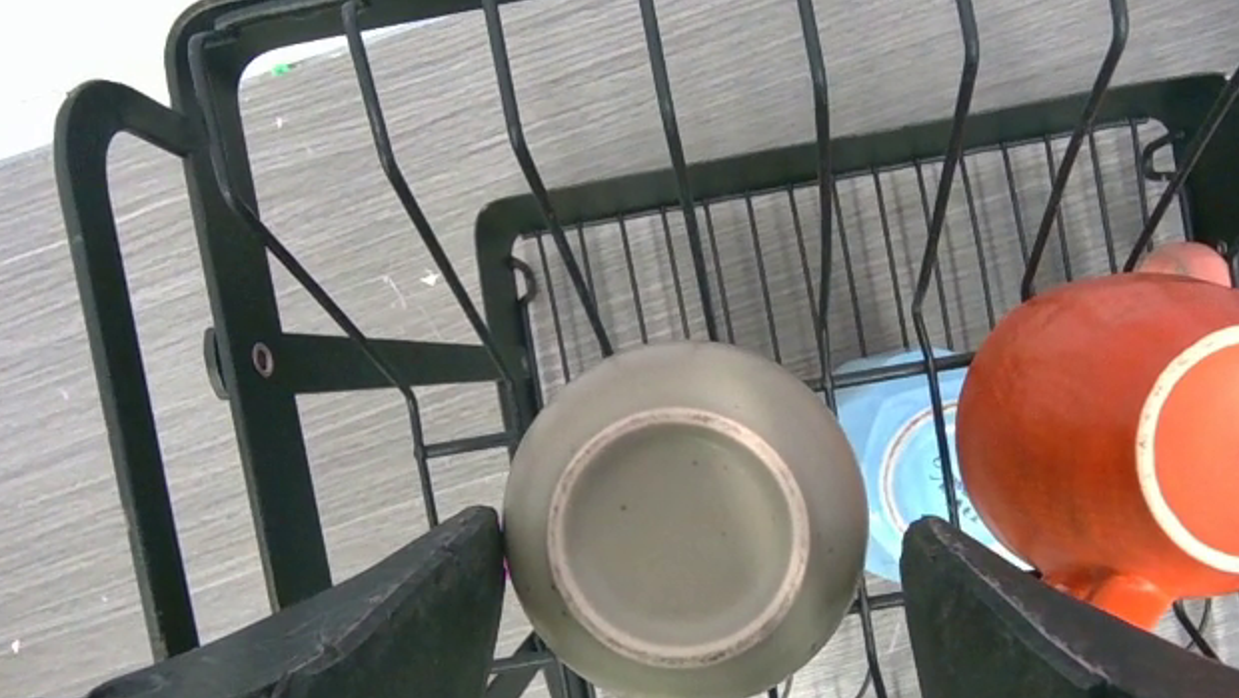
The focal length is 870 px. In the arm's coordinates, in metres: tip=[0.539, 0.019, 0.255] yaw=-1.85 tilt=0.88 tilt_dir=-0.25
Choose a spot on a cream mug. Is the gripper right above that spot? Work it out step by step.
Cream mug: at (682, 493)
Going straight down, the gripper lands at: (699, 527)
Gap right in the image ≈ -0.002 m
Gap up in the image ≈ 0.007 m
Image right, in the arm's axes = (cos(yaw), sin(yaw)) = (cos(-1.85), sin(-1.85)) = (-0.276, -0.961)
Image up, in the arm's axes = (-sin(yaw), cos(yaw)) = (0.961, -0.276)
Move = gap right · image right + gap up · image up = -0.002 · (-0.276, -0.961) + 0.007 · (0.961, -0.276) = (0.007, 0.000) m
New position = tip + move = (0.539, 0.019) + (0.007, 0.000) = (0.546, 0.019) m
Length of the move = √(0.007² + 0.000²) = 0.007 m
Lined up (within 0.02 m)? 0.007 < 0.02, so yes
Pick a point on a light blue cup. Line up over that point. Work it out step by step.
Light blue cup: at (888, 407)
Going straight down, the gripper lands at: (699, 527)
Gap right in the image ≈ 0.050 m
Gap up in the image ≈ 0.023 m
Image right, in the arm's axes = (cos(yaw), sin(yaw)) = (cos(-1.85), sin(-1.85)) = (-0.276, -0.961)
Image up, in the arm's axes = (-sin(yaw), cos(yaw)) = (0.961, -0.276)
Move = gap right · image right + gap up · image up = 0.050 · (-0.276, -0.961) + 0.023 · (0.961, -0.276) = (0.008, -0.054) m
New position = tip + move = (0.539, 0.019) + (0.008, -0.054) = (0.547, -0.035) m
Length of the move = √(0.008² + (-0.054)²) = 0.055 m
Lined up already (within 0.02 m)? 0.055 ≥ 0.02, so no
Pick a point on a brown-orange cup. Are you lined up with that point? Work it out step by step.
Brown-orange cup: at (1172, 423)
Going straight down, the gripper lands at: (699, 527)
Gap right in the image ≈ 0.072 m
Gap up in the image ≈ 0.017 m
Image right, in the arm's axes = (cos(yaw), sin(yaw)) = (cos(-1.85), sin(-1.85)) = (-0.276, -0.961)
Image up, in the arm's axes = (-sin(yaw), cos(yaw)) = (0.961, -0.276)
Move = gap right · image right + gap up · image up = 0.072 · (-0.276, -0.961) + 0.017 · (0.961, -0.276) = (-0.004, -0.074) m
New position = tip + move = (0.539, 0.019) + (-0.004, -0.074) = (0.535, -0.055) m
Length of the move = √((-0.004)² + (-0.074)²) = 0.074 m
Lined up (within 0.02 m)? 0.074 ≥ 0.02, so no
